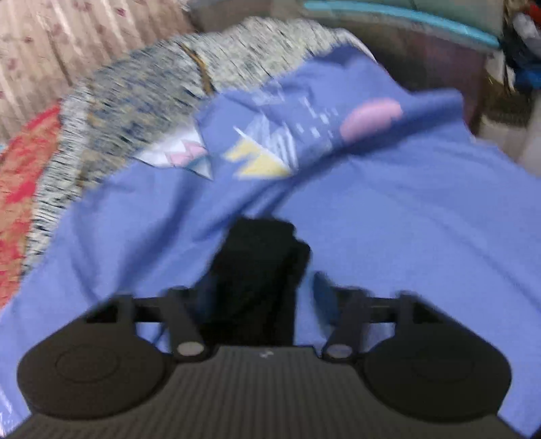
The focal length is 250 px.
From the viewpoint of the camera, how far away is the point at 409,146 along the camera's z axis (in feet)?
0.790

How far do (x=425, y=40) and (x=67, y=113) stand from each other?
656 millimetres

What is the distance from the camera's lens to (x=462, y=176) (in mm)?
197

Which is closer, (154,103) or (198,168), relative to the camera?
(198,168)

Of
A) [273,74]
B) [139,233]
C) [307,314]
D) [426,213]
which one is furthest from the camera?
[273,74]

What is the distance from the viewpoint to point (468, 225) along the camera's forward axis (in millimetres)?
166

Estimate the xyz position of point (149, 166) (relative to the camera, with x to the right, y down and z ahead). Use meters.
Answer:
(-0.124, -0.056, 0.248)

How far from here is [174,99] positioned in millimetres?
305

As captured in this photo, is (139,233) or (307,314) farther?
(139,233)

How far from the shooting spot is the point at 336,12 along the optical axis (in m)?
0.305

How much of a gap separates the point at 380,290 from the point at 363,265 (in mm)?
24

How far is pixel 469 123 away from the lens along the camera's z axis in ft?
0.921

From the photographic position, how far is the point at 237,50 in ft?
1.154

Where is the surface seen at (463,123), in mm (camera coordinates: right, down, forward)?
(276, -132, 250)

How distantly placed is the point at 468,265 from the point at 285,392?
186mm

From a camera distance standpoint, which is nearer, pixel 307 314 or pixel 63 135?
pixel 307 314

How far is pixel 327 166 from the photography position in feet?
0.804

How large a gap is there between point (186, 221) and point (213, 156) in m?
0.076

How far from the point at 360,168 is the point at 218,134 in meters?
0.157

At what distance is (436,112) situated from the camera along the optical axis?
0.236 metres

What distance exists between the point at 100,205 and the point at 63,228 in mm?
56

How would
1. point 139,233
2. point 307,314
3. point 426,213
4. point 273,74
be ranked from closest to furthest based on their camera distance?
point 307,314 < point 426,213 < point 139,233 < point 273,74

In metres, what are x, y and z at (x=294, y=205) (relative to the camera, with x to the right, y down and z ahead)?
(0.027, -0.012, 0.230)
